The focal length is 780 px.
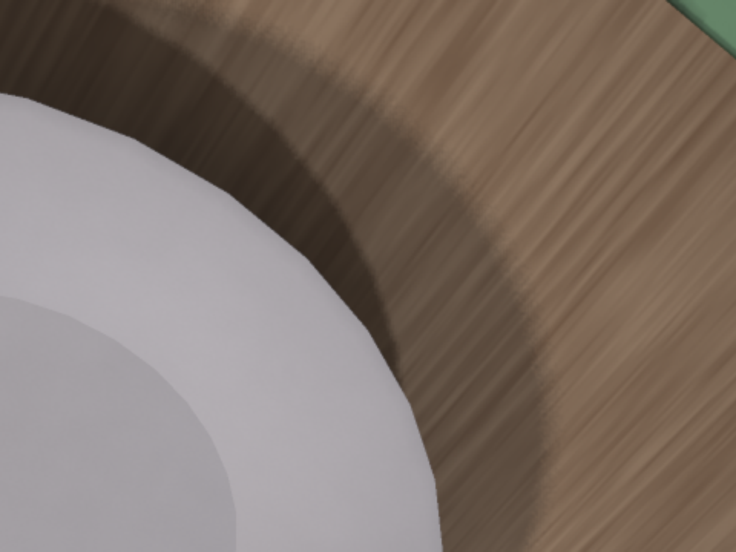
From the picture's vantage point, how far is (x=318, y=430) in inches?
6.11

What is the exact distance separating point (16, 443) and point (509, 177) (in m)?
0.116

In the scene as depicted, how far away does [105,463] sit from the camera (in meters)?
0.165

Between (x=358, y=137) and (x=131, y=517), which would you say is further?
(x=131, y=517)

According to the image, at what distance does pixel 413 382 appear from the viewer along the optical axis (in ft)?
0.554

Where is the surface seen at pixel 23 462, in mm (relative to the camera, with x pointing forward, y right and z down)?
(164, -73, 40)

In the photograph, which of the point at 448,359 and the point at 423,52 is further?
the point at 448,359

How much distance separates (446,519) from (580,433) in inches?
1.43

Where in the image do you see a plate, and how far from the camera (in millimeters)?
(89, 350), 156 millimeters

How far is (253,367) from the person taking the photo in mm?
151

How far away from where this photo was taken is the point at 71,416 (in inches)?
6.33

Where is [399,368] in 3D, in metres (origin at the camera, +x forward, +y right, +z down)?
(0.167, 0.007, 0.020)

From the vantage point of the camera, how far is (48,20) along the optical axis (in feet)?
0.449

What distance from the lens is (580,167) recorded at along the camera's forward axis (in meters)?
0.155

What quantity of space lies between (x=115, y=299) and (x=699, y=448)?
0.132 metres

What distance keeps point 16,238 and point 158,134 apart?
0.032 meters

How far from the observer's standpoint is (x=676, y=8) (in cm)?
14.7
